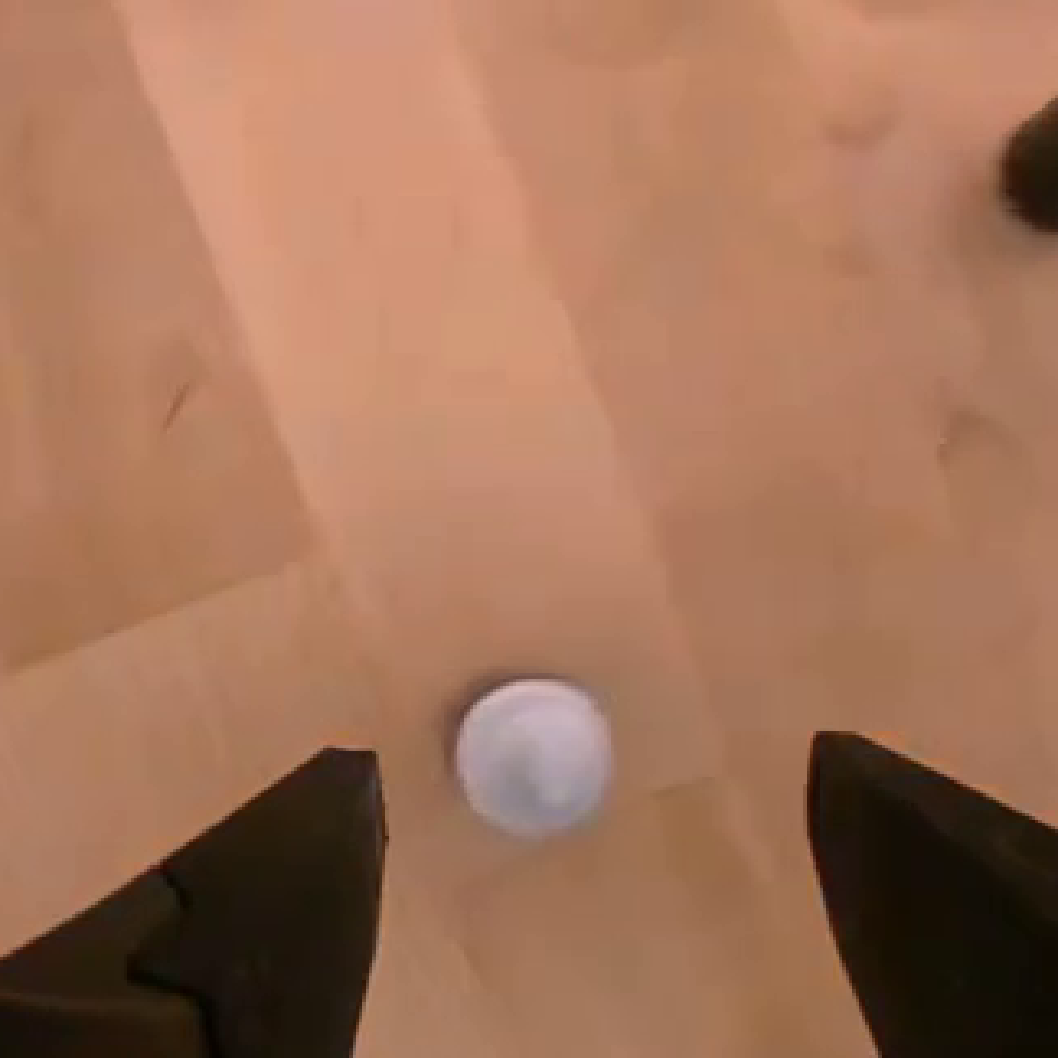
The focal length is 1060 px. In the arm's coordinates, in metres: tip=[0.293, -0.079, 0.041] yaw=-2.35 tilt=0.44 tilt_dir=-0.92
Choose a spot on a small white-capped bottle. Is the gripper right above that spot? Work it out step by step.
Small white-capped bottle: pixel (533, 759)
Spot straight below the gripper: (597, 772)
Error right in the image: about -0.007 m
Error up in the image: about 0.001 m
Image right, in the arm's axes = (cos(yaw), sin(yaw)) = (cos(-2.35), sin(-2.35)) = (-0.703, -0.711)
Image up, in the arm's axes = (-sin(yaw), cos(yaw)) = (0.711, -0.703)
Move = error right * image right + error up * image up = -0.007 * (-0.703, -0.711) + 0.001 * (0.711, -0.703) = (0.006, 0.004) m
Target = tip + move = (0.293, -0.079) + (0.006, 0.004) = (0.299, -0.075) m
Length of the move = sqrt(0.006^2 + 0.004^2) = 0.007 m
Lined up (within 0.02 m)? 0.007 < 0.02, so yes
